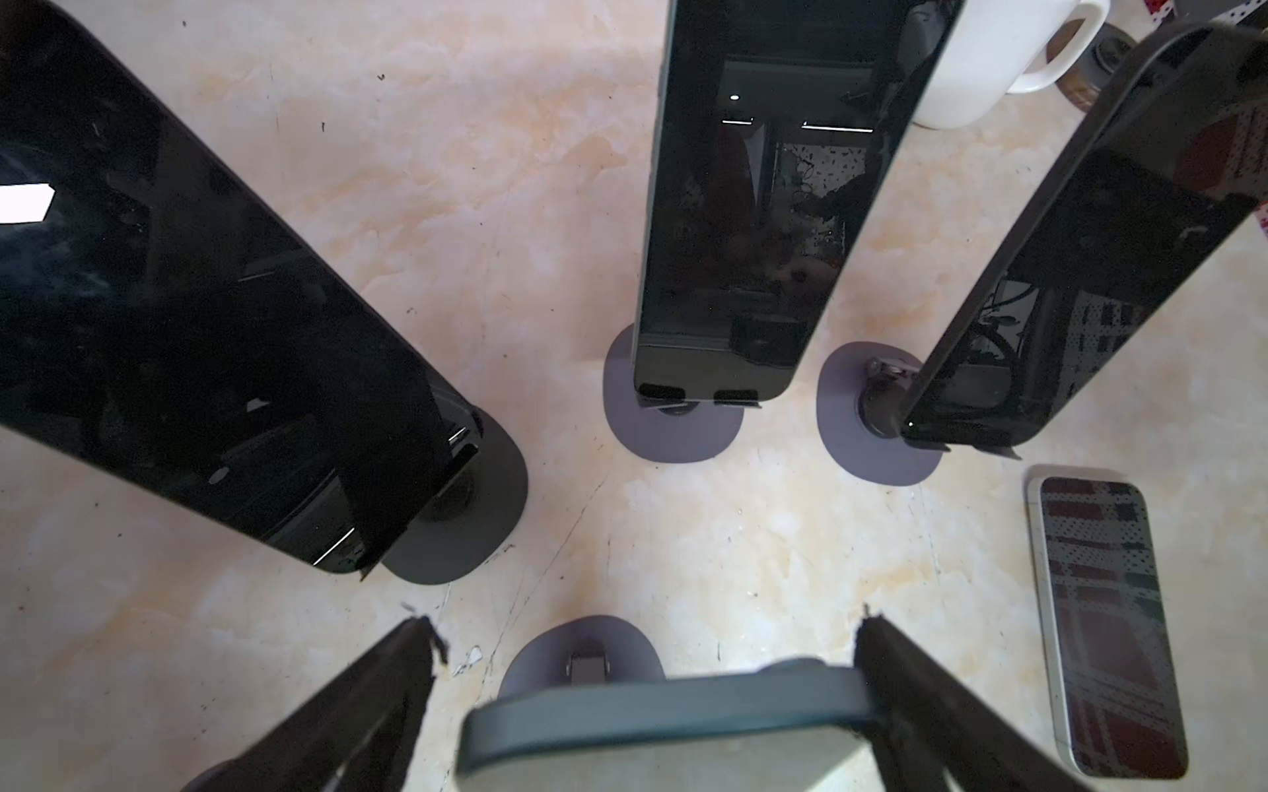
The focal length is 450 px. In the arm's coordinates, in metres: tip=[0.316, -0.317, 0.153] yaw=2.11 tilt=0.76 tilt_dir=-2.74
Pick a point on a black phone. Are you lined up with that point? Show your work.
Black phone: pixel (1156, 179)
Where the gripper would land if it went straight down: (639, 648)
Gap right in the image ≈ 0.160 m
Gap up in the image ≈ 0.119 m
Image right, in the arm's axes = (cos(yaw), sin(yaw)) = (cos(2.11), sin(2.11)) = (-0.513, 0.858)
Image up, in the arm's axes = (-sin(yaw), cos(yaw)) = (-0.858, -0.513)
Move = gap right × image right + gap up × image up = 0.160 × (-0.513, 0.858) + 0.119 × (-0.858, -0.513) = (-0.184, 0.076) m
Goal = tip + move = (0.316, -0.317) + (-0.184, 0.076) = (0.132, -0.241) m
Length of the move = √((-0.184)² + 0.076²) = 0.199 m
Lined up (within 0.02 m)? 0.199 ≥ 0.02, so no
